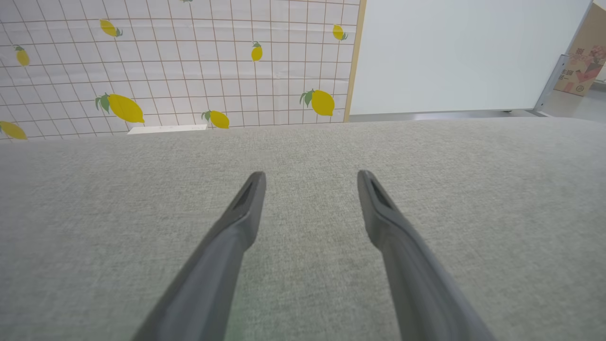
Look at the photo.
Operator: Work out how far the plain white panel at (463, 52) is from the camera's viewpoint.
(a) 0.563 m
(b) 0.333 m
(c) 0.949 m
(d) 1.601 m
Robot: (c)
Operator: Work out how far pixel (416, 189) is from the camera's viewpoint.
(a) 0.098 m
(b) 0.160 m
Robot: (b)
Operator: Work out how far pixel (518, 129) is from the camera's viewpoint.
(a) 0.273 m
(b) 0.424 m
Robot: (a)
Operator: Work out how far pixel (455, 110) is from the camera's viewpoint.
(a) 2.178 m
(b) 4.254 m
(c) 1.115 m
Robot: (c)
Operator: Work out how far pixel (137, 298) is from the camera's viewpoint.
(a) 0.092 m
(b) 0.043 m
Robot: (a)
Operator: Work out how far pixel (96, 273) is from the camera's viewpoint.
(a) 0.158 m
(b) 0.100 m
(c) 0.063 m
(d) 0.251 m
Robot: (b)
